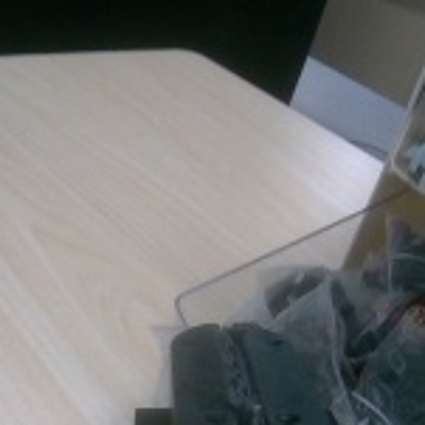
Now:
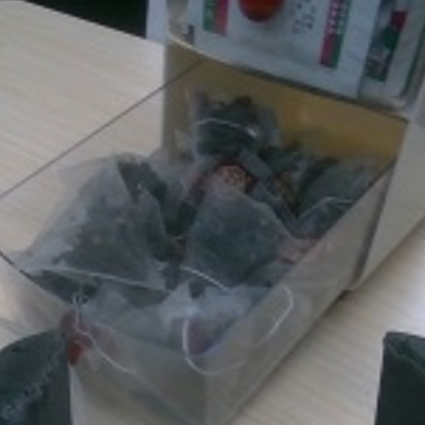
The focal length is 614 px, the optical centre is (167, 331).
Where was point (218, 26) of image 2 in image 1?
out of view
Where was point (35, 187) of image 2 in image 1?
[234, 282]
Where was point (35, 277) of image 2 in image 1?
hidden
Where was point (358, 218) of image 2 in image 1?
out of view
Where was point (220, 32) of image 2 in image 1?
out of view
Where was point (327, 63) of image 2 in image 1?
out of view
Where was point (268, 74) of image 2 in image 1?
out of view
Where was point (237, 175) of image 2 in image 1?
out of view
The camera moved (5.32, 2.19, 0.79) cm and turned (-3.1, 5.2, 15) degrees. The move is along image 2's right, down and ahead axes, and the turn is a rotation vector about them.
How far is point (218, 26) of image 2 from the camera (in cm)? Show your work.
Match in image 1: out of view, so can't triangulate
Depth ~ 25.4 cm
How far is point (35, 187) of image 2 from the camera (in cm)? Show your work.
Match in image 1: (234, 282)
Lens distortion: small
Without the rotation = (234, 282) rotated by (3.1, -5.2, -15) degrees = (160, 241)
Disparity in x = 160 - 35 = 125 px
Pixels from centre = 160 - 167 = -7 px
Depth = (focal length * move right - pixels from centre * move ahead) / disparity = (614 * 5.32 - (-7) * 0.79) / 125 = (3266.48 - (-5.53)) / 125 = 3272.01 / 125 = 26.2 cm
